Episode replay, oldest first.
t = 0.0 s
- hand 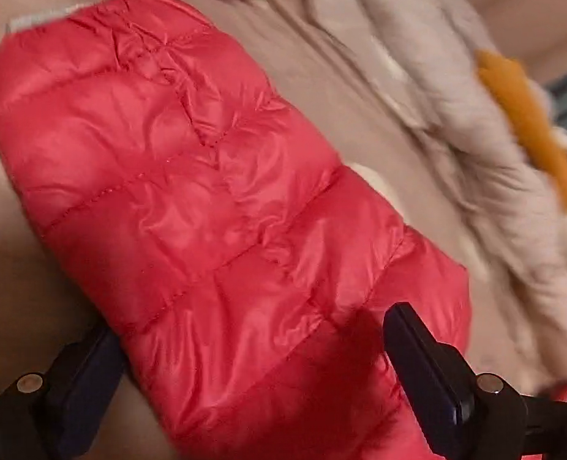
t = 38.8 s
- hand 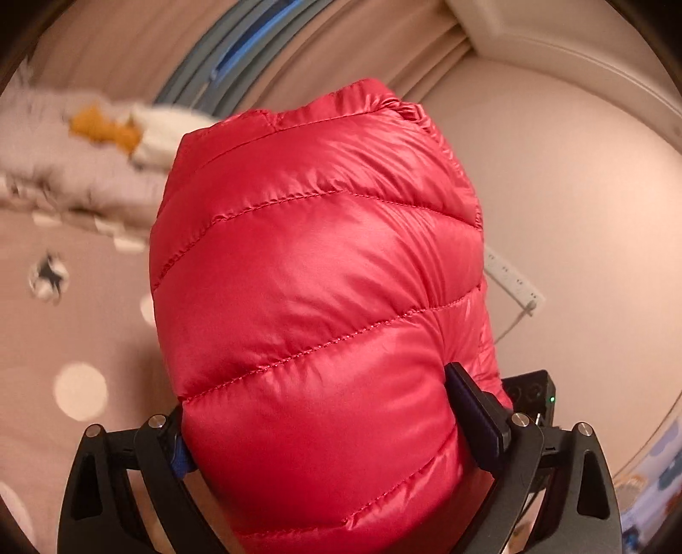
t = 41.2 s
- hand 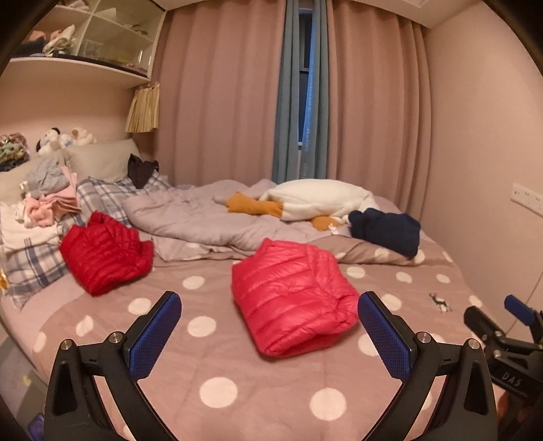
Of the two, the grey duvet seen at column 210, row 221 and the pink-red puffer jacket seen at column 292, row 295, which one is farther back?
The grey duvet
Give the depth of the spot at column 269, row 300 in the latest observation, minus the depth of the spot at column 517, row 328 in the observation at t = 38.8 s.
-490 mm
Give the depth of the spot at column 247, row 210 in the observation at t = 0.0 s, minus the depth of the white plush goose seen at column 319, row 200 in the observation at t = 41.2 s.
-662 mm
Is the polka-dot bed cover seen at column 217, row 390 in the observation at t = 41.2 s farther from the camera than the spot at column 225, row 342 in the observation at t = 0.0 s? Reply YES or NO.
YES
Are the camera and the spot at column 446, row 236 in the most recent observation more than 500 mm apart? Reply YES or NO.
YES
